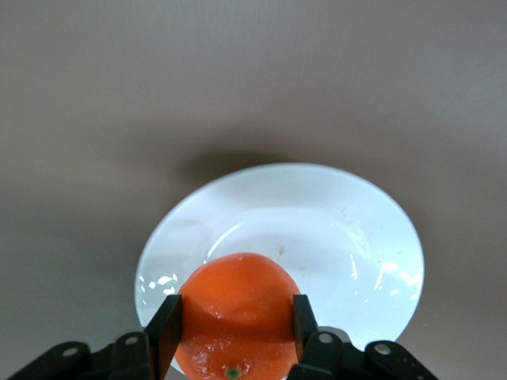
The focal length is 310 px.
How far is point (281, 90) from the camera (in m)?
0.215
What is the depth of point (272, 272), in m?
0.169
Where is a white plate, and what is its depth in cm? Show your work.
Pixel: (345, 241)
Opposite edges: (150, 236), (423, 266)
Apparent size = √((423 - 150)² + (266 - 236)²) = 275 px
Physical size ≈ 22.0 cm
Distance = focal length · physical size / apparent size = 310 · 22.0 / 275 = 24.8 cm
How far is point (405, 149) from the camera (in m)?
0.239
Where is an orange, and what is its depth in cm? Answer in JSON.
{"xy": [236, 334], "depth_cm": 14.6}
